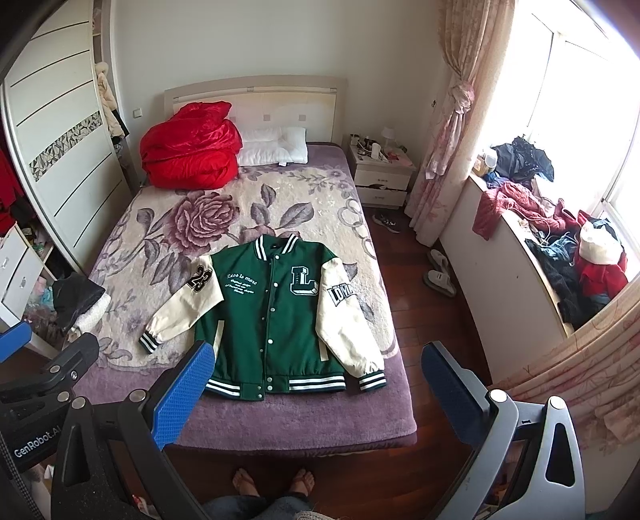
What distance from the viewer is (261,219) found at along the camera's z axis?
1192 mm

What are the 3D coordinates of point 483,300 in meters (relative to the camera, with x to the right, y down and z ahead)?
(1.105, 0.185, 1.348)

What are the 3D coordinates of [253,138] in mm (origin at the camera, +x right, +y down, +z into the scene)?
(-463, -976, 1563)

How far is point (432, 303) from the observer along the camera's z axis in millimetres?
1584

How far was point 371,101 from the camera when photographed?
1668 mm

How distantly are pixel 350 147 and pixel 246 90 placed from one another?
1005 mm

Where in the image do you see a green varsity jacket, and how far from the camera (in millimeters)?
(272, 320), 893 millimeters

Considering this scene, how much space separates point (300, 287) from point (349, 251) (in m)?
0.303

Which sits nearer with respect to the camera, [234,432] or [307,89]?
[234,432]

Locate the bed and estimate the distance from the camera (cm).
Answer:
(300, 420), 70.6 cm

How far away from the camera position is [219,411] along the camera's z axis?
67.8cm

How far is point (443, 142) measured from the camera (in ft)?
4.344

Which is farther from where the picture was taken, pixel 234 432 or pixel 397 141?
pixel 397 141

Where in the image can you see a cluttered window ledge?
(559, 256)

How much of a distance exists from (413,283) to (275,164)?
126.9 cm

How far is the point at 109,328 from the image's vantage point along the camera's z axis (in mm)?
791

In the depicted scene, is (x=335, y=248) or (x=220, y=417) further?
(x=335, y=248)

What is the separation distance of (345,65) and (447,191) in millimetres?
1275

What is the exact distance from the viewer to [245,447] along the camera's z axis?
621mm

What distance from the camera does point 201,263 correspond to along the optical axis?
1031 millimetres
